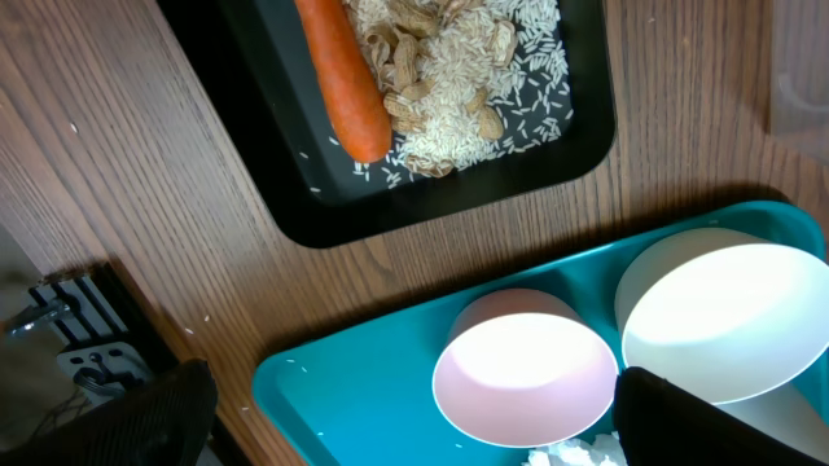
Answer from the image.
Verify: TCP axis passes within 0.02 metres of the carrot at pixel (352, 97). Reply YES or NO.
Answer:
NO.
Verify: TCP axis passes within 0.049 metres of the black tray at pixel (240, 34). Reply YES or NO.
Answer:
NO.
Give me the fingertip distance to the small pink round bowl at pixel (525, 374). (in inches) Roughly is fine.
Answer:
10 inches.
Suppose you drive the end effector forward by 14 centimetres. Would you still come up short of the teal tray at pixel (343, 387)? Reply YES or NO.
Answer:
YES.
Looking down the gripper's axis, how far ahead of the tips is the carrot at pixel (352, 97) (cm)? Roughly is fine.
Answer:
15 centimetres.
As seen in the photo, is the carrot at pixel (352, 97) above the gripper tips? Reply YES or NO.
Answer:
YES.
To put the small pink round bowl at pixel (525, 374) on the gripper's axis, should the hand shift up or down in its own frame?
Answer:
Down.
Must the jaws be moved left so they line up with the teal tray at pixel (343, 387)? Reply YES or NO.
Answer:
YES.
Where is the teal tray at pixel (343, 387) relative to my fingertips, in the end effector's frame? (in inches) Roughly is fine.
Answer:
2 inches to the left, 8 inches down, 7 inches forward.
